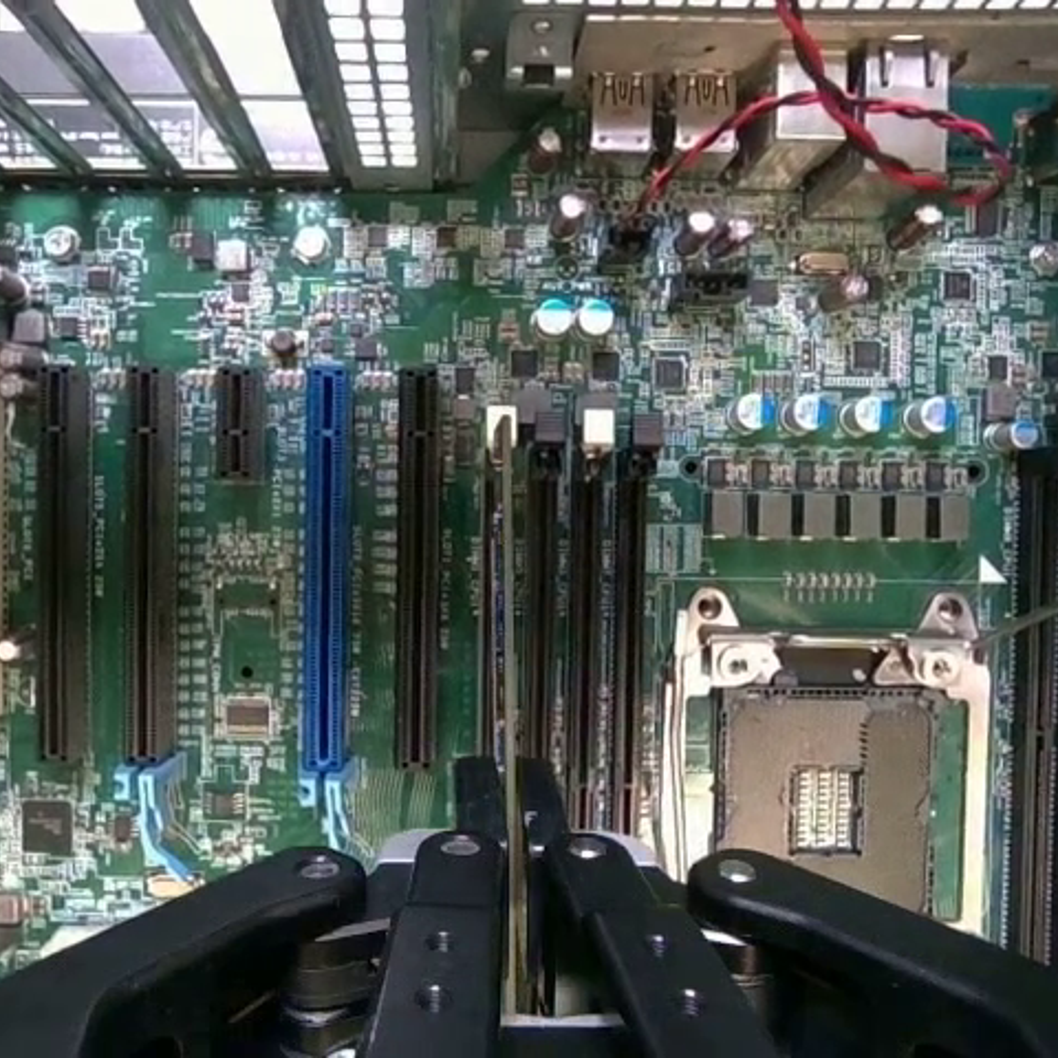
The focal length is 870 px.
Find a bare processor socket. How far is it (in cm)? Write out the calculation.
Position in the image: (825, 774)
Opposite edges: (683, 756), (987, 763)
Apparent size = sqrt((987 - 683)^2 + (763 - 756)^2) = 304 px
Real size: about 7.2 cm
Distance = focal length * real size / apparent size = 870 * 7.2 / 304 = 20.6 cm
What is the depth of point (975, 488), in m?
0.201
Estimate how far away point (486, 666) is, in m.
0.201
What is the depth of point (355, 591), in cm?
20.3
